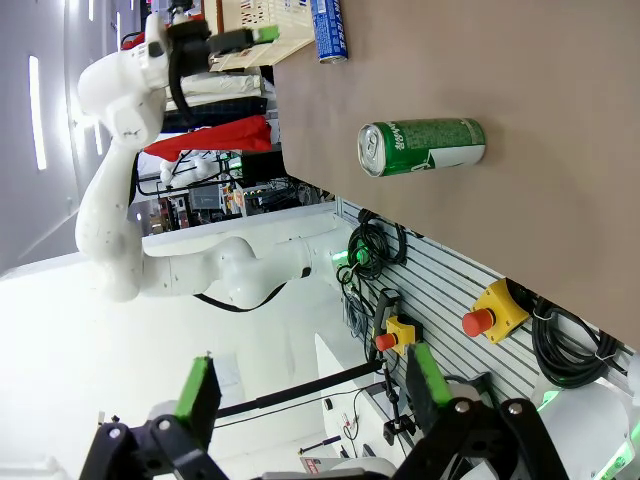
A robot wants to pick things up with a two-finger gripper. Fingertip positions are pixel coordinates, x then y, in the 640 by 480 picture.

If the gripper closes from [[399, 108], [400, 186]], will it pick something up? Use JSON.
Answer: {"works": true}

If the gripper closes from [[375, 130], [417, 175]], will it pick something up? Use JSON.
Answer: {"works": true}

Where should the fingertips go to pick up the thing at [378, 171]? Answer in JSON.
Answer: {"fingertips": [[392, 111], [401, 183]]}

